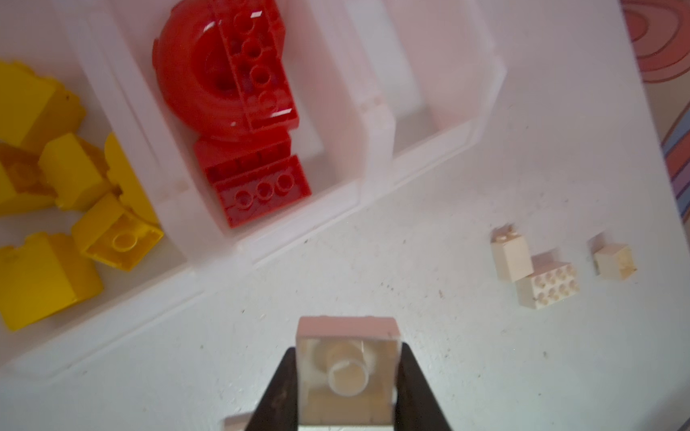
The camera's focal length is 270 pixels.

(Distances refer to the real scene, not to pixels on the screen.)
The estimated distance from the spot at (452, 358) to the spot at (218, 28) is 32.0 centimeters.
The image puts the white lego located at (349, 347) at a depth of 8.3 centimeters.
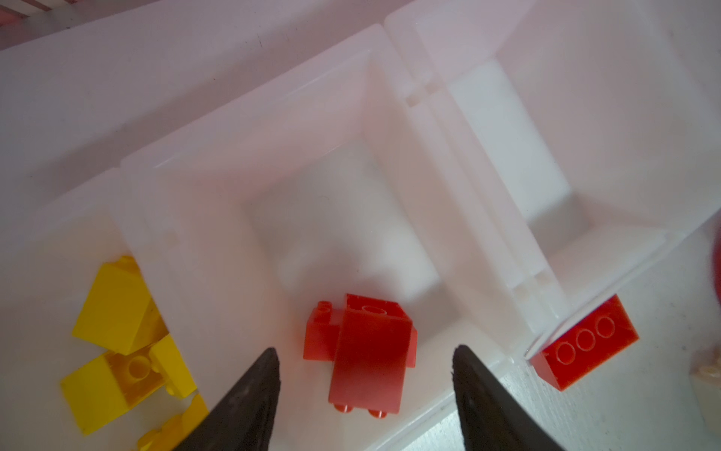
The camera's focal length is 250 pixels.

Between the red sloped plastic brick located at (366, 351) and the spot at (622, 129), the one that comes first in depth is the red sloped plastic brick located at (366, 351).
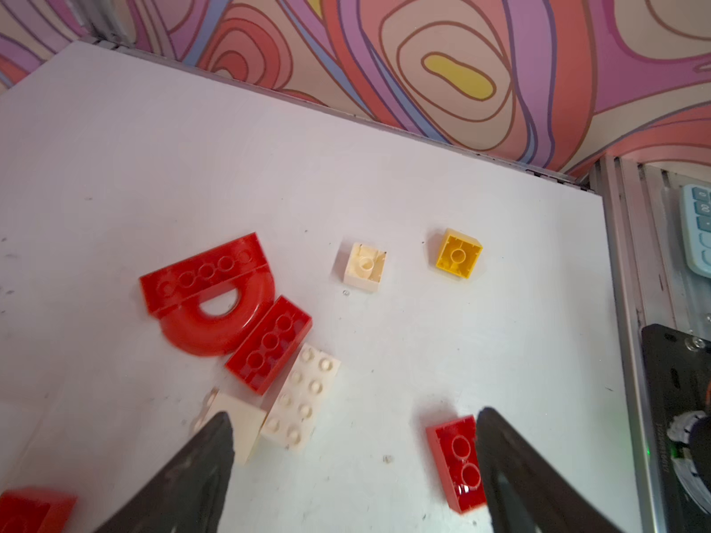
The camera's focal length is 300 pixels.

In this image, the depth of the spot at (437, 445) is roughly 21.2 centimeters.
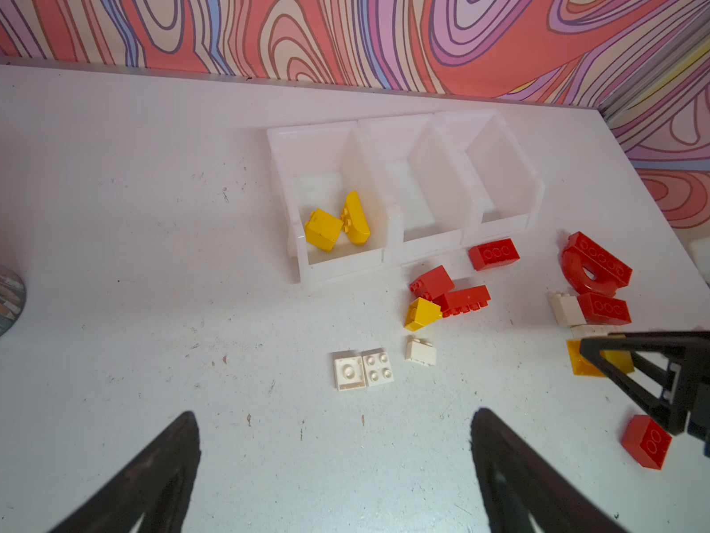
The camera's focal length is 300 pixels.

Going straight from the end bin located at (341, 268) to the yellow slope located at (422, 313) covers 11.1 centimeters.
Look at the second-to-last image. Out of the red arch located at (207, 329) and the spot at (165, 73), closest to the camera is the red arch located at (207, 329).
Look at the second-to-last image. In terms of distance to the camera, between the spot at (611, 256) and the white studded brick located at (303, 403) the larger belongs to the spot at (611, 256).
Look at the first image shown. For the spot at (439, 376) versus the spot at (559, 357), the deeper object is the spot at (559, 357).
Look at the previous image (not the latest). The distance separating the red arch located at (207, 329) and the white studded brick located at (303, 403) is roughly 9.3 centimeters.
